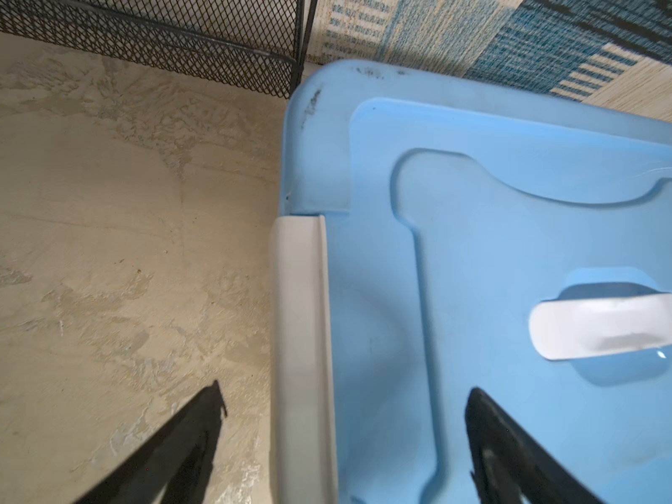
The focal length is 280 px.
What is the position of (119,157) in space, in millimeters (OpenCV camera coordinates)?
(-199, -82, 263)

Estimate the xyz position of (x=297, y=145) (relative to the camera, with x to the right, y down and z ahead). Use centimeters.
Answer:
(-1.6, -4.1, 11.4)

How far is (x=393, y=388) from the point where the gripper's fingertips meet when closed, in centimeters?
2.3

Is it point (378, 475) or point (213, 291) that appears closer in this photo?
point (378, 475)

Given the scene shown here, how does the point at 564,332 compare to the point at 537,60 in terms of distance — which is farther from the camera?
the point at 537,60

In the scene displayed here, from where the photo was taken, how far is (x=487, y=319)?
0.121 m

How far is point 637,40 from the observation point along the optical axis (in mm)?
328

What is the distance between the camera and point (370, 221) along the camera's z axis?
0.390 feet

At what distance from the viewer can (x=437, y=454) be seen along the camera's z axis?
0.347ft

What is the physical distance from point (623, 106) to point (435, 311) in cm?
57.1

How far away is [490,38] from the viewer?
1.079ft

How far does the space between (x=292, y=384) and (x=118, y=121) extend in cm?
30.3

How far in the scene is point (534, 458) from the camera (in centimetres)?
6.6

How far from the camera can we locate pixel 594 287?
0.139 m

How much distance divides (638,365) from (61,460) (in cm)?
36.9

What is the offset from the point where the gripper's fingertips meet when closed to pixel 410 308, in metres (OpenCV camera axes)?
(0.029, -0.027, 0.020)

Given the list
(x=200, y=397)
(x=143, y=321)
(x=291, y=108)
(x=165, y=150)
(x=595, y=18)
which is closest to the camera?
(x=200, y=397)

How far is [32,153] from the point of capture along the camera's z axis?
0.246 metres

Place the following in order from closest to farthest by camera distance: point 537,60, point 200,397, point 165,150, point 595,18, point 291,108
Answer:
point 200,397
point 291,108
point 165,150
point 595,18
point 537,60

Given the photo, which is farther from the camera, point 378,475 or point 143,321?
point 143,321

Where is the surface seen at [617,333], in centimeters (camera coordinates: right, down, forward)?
(13.8, 3.7, 13.6)

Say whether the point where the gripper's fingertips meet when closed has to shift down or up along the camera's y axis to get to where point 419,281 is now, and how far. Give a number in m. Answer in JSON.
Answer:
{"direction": "up", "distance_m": 0.037}

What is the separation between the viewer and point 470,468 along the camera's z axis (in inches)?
4.20

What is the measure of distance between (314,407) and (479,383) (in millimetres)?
69

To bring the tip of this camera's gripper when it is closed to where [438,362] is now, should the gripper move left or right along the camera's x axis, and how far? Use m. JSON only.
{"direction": "right", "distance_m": 0.039}

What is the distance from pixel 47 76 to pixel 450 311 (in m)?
0.385

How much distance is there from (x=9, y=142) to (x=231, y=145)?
0.581ft
